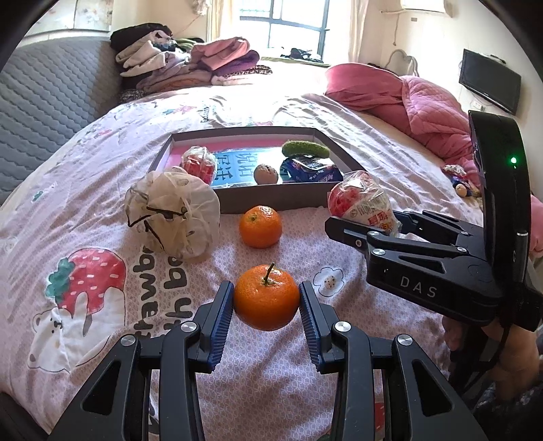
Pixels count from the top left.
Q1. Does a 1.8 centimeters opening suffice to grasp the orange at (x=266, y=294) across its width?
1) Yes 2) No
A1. 2) No

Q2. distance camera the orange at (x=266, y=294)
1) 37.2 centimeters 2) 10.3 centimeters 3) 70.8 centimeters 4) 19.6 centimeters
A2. 2) 10.3 centimeters

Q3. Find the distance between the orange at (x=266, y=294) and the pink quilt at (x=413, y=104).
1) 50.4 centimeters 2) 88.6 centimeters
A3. 2) 88.6 centimeters

